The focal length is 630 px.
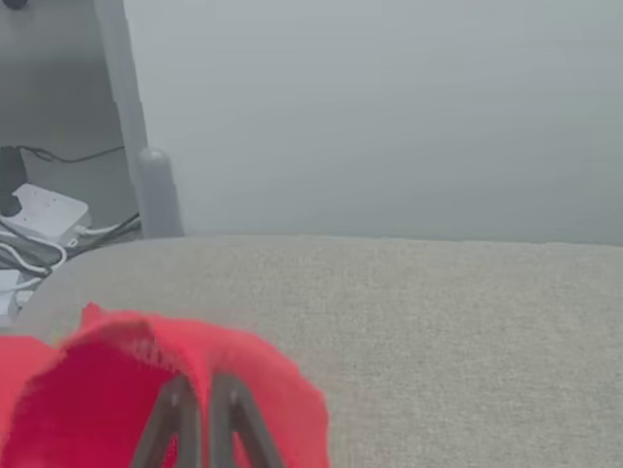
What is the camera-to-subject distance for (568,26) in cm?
63.6

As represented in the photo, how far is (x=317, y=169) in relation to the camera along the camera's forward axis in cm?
75.1

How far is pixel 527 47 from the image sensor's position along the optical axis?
0.650 metres

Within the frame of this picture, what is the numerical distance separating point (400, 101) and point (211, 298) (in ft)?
1.215

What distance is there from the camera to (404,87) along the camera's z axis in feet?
2.239

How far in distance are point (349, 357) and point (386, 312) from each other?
0.044 m

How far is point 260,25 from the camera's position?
25.66 inches

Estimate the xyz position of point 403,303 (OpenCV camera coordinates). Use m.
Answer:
(0.055, 0.043, 0.393)

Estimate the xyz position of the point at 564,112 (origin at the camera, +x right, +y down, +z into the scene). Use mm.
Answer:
(244, -114, 689)

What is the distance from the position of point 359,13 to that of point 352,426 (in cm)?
43.9

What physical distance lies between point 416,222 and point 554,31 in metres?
0.238

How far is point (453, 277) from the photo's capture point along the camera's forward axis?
16.36 inches

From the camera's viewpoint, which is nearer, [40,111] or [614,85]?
[614,85]

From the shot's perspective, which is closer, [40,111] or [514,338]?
[514,338]

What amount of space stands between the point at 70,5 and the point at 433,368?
6.038ft

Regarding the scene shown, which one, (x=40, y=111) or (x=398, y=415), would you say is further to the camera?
(x=40, y=111)

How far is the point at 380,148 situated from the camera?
731mm

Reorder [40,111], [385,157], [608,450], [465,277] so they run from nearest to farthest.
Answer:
[608,450], [465,277], [385,157], [40,111]

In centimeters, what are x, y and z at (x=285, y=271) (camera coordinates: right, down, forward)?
(-1.8, 2.5, 42.3)

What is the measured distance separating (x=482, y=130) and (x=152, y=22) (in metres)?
0.351

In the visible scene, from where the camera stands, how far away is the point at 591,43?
0.645 metres

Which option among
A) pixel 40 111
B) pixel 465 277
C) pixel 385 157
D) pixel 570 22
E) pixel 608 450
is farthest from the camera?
pixel 40 111

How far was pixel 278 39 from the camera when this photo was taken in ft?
2.163
